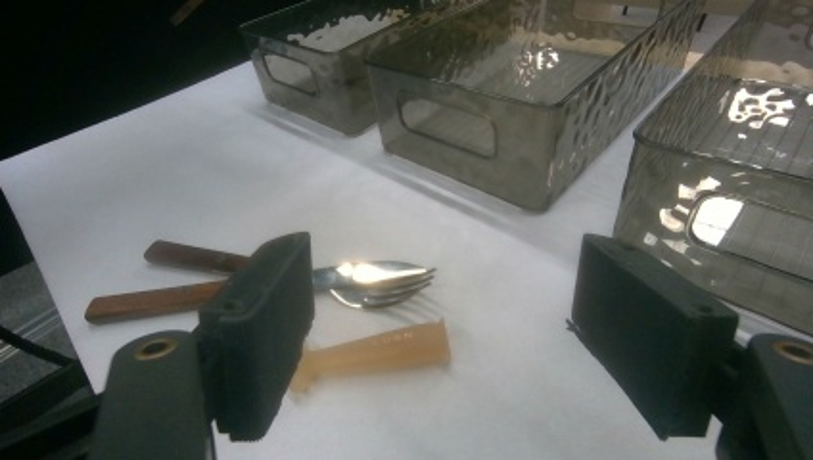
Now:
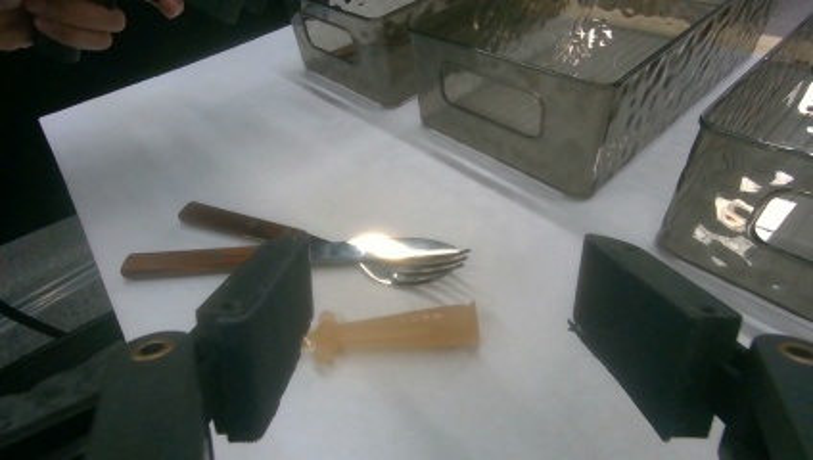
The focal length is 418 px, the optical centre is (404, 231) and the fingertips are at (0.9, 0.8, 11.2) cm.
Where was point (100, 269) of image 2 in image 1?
[62, 316]
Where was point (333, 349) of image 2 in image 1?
[308, 377]
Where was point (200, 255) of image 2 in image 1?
[168, 294]
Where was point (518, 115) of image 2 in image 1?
[474, 138]
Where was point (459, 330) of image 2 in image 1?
[430, 347]
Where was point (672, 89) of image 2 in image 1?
[611, 106]
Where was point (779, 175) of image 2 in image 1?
[707, 180]
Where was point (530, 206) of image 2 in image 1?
[491, 222]
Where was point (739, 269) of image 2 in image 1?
[684, 268]
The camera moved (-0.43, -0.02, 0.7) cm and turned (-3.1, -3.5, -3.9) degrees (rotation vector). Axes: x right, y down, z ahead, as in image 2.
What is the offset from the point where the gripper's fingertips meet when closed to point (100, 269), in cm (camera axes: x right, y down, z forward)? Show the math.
In image 1: (62, 316)
Lens distortion: small
With the camera's turn undone = (62, 316) rotated by (3.1, 3.5, 3.9) degrees = (101, 268)
Parallax in x = 101 - 100 = 1 px, too small to triangulate
Estimated depth ≈ 27.0 cm
Right of the camera ≈ -19.9 cm
Down from the camera ≈ 2.5 cm
Offset = (right, down, depth) - fingertips = (-19.9, 2.5, 27.0) - (0.9, 0.8, 11.2) = (-20.8, 1.7, 15.8) cm
Is that point where the fingertips would close? no
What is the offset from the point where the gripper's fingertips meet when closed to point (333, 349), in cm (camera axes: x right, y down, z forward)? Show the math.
In image 1: (308, 377)
Lens distortion: small
With the camera's turn undone = (308, 377) rotated by (3.1, 3.5, 3.9) degrees = (327, 345)
Parallax in x = 327 - 333 = -6 px, too small to triangulate
Estimated depth ≈ 20.3 cm
Right of the camera = (x - centre x) · depth / focal length = (333 - 404) · 20.3 / 418 = -3.4 cm
Down from the camera = (y - centre y) · depth / focal length = (349 - 231) · 20.3 / 418 = 5.7 cm
Offset = (right, down, depth) - fingertips = (-3.4, 5.7, 20.3) - (0.9, 0.8, 11.2) = (-4.3, 4.9, 9.1) cm
Is that point where the fingertips would close? no
